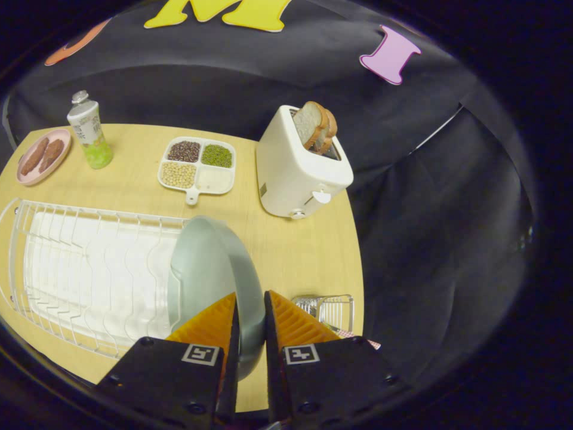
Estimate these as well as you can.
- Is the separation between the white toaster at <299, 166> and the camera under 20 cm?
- No
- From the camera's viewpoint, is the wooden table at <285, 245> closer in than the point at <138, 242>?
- No
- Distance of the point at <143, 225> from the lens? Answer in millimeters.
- 288 mm
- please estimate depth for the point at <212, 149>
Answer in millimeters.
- 439 mm
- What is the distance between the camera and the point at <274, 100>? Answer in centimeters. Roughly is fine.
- 46 cm
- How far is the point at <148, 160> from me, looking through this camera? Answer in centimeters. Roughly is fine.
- 35 cm
